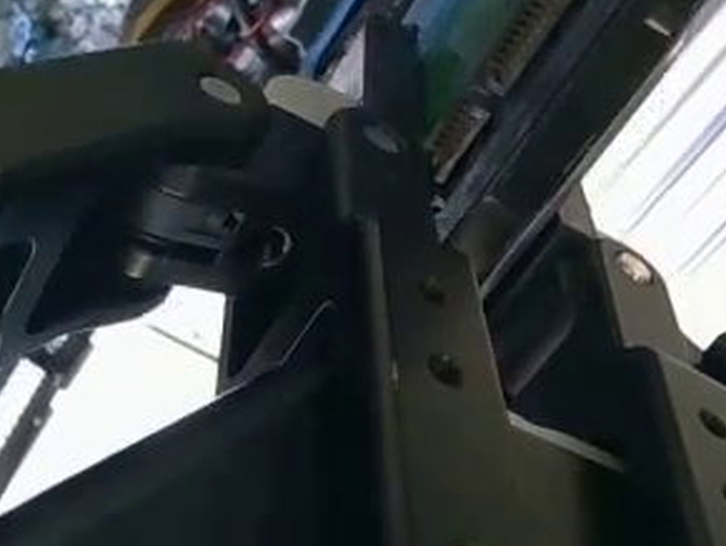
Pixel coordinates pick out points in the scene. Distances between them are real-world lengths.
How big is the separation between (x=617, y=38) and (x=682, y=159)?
1.091 ft

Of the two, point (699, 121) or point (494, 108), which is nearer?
point (494, 108)

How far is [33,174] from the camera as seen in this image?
0.088m

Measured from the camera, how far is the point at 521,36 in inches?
5.17

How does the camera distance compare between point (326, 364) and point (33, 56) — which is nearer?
point (326, 364)

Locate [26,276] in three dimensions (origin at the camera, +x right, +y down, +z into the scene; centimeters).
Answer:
(-3.3, 0.0, 10.0)

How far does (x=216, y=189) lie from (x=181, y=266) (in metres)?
0.012

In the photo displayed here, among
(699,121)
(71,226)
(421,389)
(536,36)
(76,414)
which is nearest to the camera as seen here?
(421,389)

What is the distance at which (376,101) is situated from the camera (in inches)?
5.06

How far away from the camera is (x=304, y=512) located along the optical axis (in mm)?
78

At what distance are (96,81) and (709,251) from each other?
40.7 cm

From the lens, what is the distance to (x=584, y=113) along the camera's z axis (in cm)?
12.7

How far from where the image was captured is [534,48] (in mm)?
130

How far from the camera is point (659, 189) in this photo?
0.446m

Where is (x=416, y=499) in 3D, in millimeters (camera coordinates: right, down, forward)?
(4, 16, 72)

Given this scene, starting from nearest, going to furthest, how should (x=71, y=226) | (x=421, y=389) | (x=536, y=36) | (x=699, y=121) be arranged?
(x=421, y=389) → (x=71, y=226) → (x=536, y=36) → (x=699, y=121)

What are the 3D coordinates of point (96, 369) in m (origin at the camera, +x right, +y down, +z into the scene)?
(-0.087, 0.031, 0.337)

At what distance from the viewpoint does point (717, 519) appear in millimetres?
83

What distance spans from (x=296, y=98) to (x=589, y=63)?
0.038 meters

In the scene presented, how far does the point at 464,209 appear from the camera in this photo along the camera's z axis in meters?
0.133

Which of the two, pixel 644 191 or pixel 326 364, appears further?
pixel 644 191

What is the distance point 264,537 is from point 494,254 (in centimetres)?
6.5
